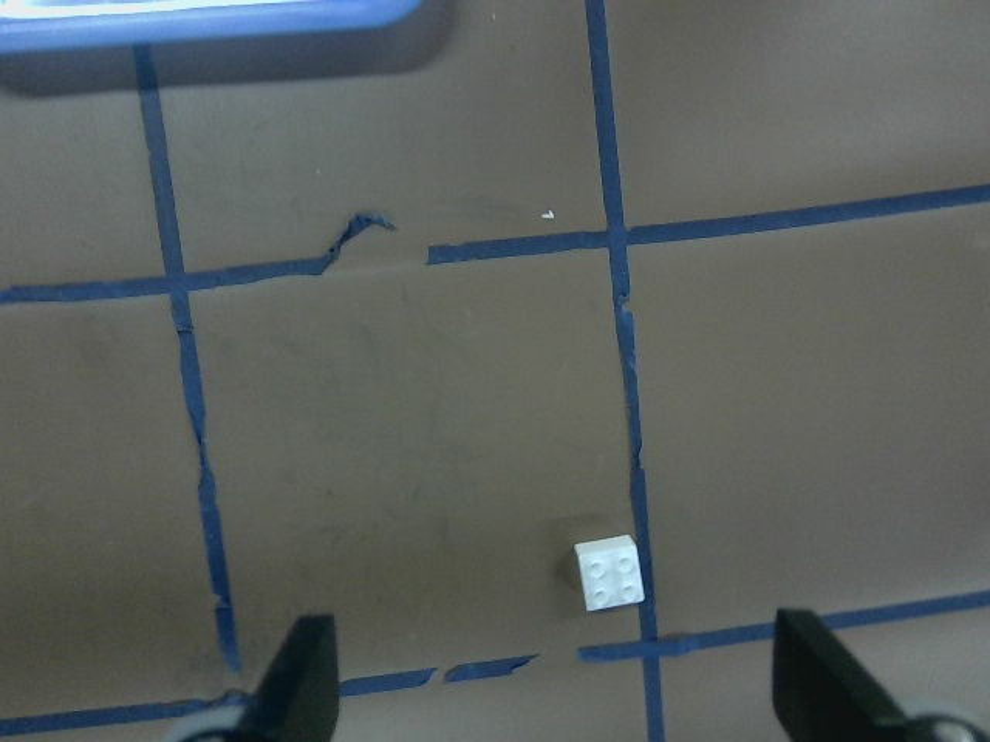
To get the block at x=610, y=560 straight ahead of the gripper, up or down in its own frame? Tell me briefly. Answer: Move down.
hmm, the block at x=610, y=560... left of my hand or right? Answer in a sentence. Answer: The side of the gripper that the block at x=610, y=560 is on is the right.
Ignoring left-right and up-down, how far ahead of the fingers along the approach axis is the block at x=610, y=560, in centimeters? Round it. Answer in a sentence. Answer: Moving straight along its axis, the tool tip reaches the level of the block at x=610, y=560 after 22 centimeters.
